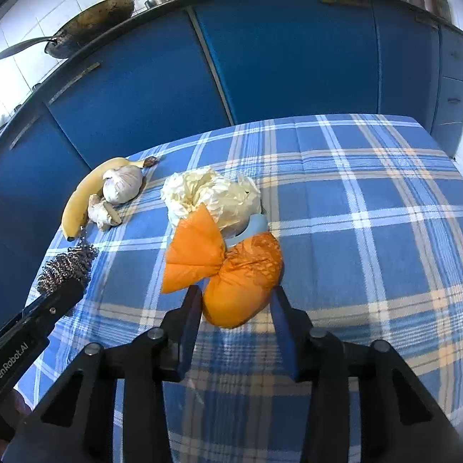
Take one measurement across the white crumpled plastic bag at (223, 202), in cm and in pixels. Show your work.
Physical size ≈ 6.9 cm
Edge pixels: (160, 192), (260, 209)
Apparent size = √((260 - 160)² + (209 - 192)²) = 101 px
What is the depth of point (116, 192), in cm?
21.8
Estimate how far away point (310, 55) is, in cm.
35.8
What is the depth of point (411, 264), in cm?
10.8
